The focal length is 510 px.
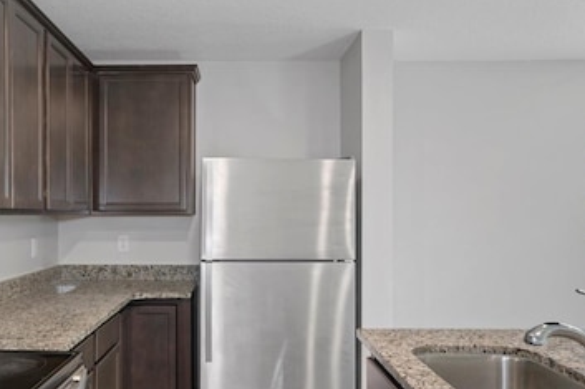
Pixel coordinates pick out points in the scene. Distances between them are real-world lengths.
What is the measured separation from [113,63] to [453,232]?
2.61 m

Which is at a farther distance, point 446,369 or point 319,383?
point 319,383

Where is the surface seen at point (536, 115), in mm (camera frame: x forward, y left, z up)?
(3735, -1653, 534)

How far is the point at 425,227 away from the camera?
3634 millimetres

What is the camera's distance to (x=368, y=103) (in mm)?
3047

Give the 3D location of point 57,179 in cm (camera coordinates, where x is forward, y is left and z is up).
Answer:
(252, 123, 8)

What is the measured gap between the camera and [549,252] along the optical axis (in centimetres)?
368

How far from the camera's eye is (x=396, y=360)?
156 cm

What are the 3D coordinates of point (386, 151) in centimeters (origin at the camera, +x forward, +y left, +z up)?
(303, -53, 24)

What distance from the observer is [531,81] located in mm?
3754

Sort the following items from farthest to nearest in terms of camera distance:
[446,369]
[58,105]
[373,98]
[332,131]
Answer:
1. [332,131]
2. [373,98]
3. [58,105]
4. [446,369]

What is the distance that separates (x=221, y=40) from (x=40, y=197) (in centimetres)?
146

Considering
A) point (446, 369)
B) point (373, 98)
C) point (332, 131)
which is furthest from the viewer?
point (332, 131)

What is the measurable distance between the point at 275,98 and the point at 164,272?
4.72 ft

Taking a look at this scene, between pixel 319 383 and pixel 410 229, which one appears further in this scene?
pixel 410 229

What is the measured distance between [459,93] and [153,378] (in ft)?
9.15

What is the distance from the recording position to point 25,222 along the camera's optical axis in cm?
285

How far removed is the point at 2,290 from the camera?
2.44 metres

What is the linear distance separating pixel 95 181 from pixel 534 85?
3044mm

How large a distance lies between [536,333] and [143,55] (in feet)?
9.29

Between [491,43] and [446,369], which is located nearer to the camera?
[446,369]

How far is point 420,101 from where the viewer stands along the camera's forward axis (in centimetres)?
370

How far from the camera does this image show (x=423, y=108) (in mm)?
3694
